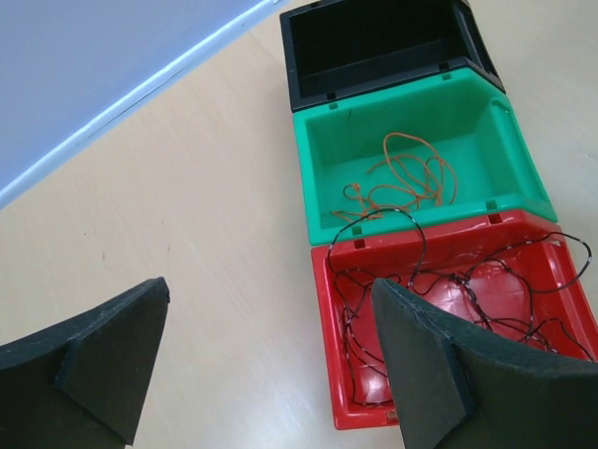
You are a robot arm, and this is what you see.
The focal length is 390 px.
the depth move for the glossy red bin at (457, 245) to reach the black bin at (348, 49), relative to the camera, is farther
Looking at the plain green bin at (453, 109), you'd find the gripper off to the left in this shot.
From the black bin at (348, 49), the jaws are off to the left as seen in the photo.
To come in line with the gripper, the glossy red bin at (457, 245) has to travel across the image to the left.
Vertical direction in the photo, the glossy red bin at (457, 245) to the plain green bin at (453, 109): up.
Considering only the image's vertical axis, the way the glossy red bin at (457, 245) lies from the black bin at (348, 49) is down.
